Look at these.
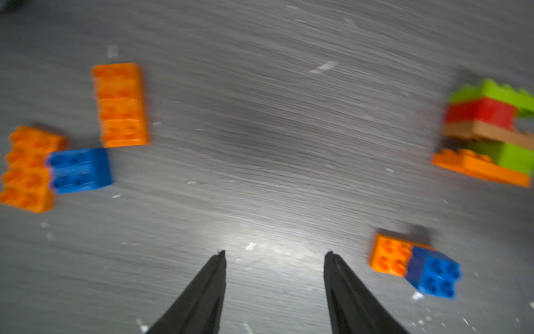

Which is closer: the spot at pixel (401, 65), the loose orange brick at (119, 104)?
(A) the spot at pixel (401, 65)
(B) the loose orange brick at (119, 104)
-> B
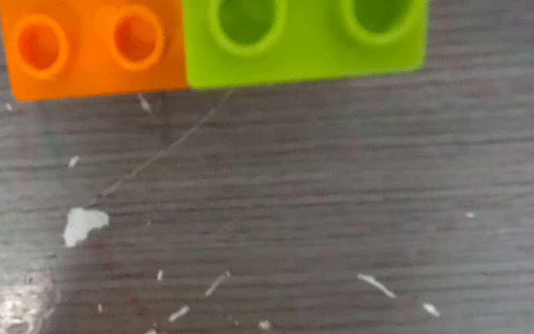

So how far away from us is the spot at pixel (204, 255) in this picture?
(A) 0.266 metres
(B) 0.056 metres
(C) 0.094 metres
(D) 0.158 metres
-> C
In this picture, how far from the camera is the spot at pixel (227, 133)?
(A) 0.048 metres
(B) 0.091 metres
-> B
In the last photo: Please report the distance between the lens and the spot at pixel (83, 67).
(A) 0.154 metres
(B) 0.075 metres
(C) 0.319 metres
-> B
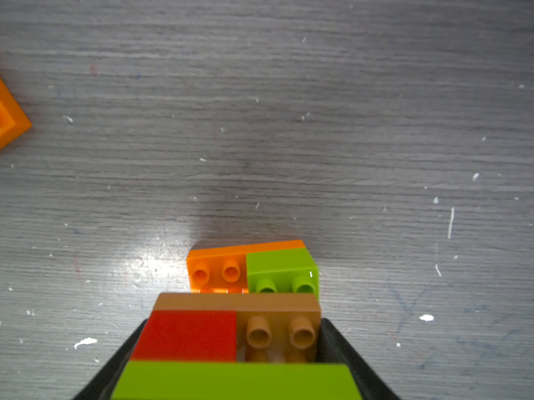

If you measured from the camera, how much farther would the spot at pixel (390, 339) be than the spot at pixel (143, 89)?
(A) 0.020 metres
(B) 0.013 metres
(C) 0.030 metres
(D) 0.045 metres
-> D
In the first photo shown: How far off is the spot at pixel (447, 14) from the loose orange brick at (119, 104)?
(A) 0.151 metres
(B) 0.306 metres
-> B
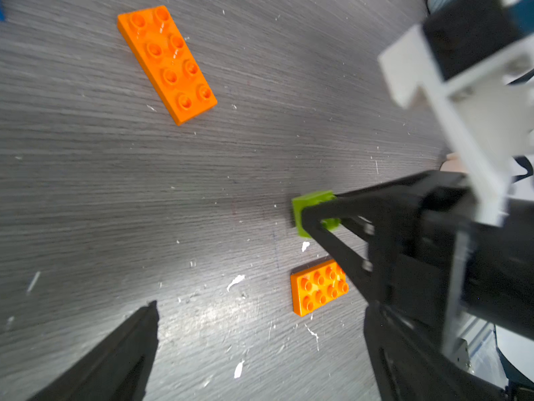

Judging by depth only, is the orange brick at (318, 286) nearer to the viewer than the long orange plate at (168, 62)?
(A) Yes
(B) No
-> B
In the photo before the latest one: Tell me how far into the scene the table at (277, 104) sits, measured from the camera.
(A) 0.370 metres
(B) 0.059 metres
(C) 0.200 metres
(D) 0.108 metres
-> D
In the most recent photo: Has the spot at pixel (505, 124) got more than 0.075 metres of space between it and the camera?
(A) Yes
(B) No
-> A
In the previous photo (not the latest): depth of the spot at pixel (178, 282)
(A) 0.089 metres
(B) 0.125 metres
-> B
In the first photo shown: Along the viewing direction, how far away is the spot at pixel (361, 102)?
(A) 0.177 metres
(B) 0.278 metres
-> A
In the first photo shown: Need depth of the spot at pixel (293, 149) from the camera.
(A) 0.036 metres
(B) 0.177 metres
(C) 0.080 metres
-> B
